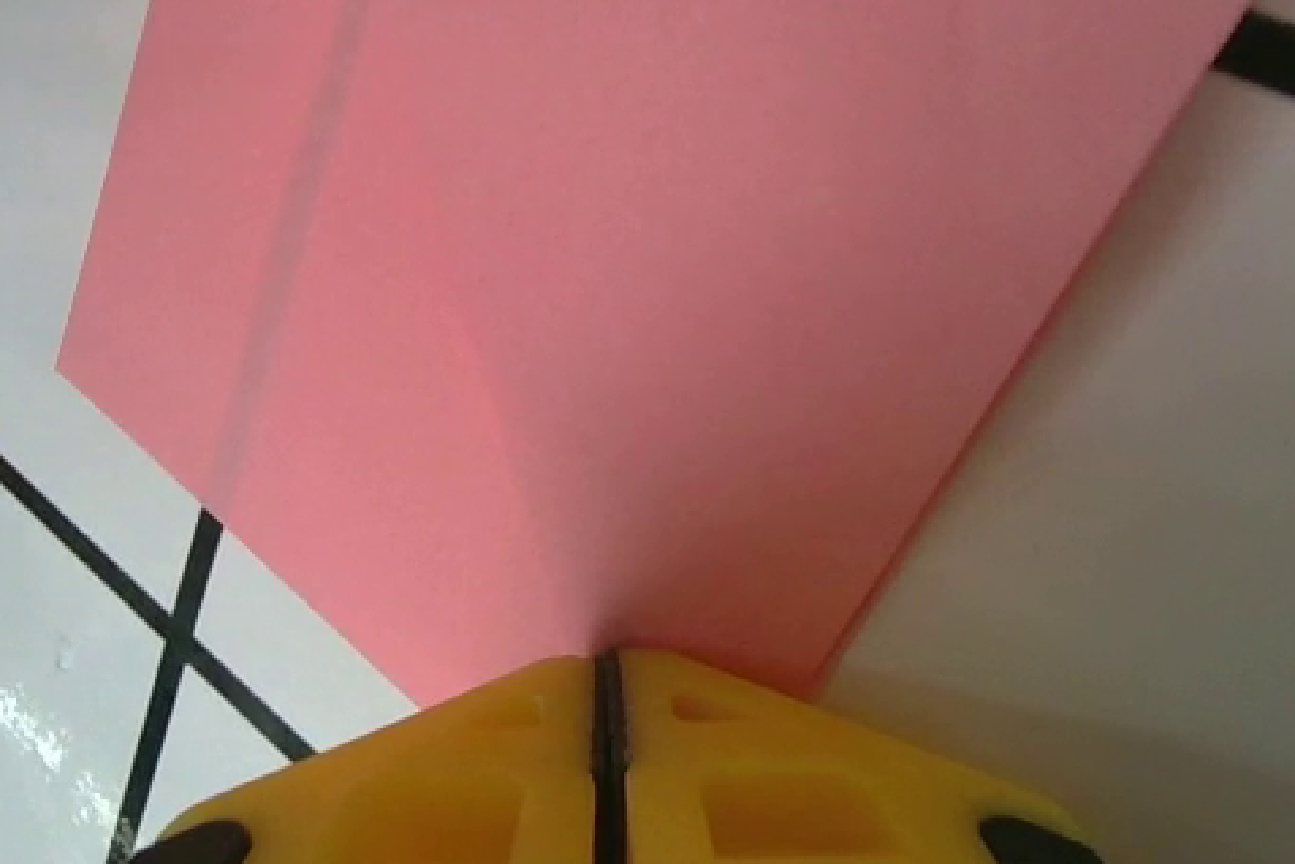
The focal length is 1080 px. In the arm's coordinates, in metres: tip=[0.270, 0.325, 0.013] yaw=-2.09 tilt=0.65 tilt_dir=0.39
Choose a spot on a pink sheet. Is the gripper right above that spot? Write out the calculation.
Pink sheet: pixel (671, 47)
Going straight down, the gripper lands at: (625, 702)
Gap right in the image ≈ 0.008 m
Gap up in the image ≈ 0.056 m
Image right, in the arm's axes = (cos(yaw), sin(yaw)) = (cos(-2.09), sin(-2.09)) = (-0.496, -0.868)
Image up, in the arm's axes = (-sin(yaw), cos(yaw)) = (0.868, -0.496)
Move = gap right * image right + gap up * image up = 0.008 * (-0.496, -0.868) + 0.056 * (0.868, -0.496) = (0.045, -0.035) m
Goal = tip + move = (0.270, 0.325) + (0.045, -0.035) = (0.315, 0.290) m
Length of the move = sqrt(0.045^2 + (-0.035)^2) = 0.057 m
Lined up (within 0.02 m)? 0.057 >= 0.02, so no
